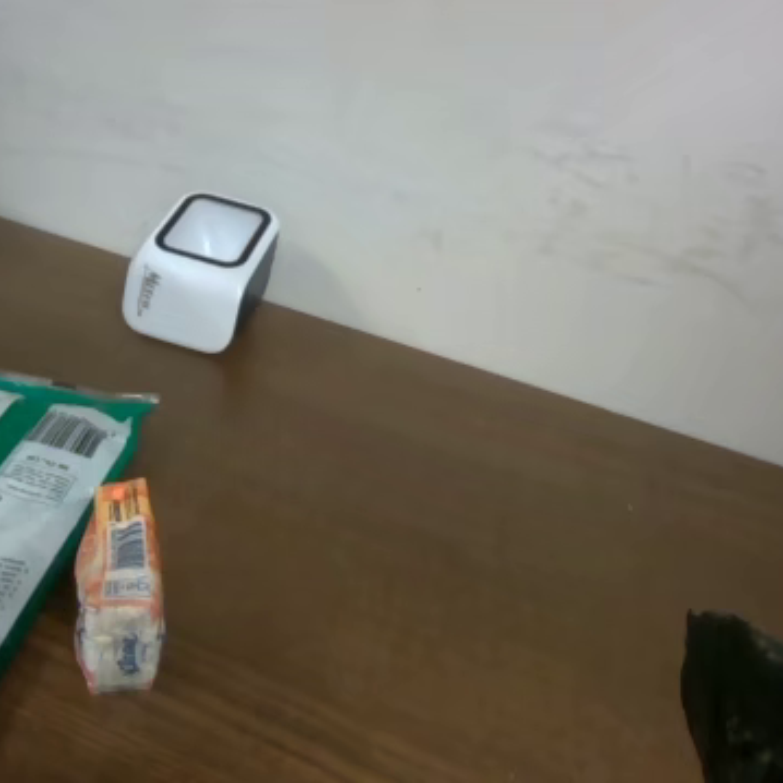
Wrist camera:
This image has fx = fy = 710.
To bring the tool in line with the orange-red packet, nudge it left.
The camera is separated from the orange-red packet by 10 in.
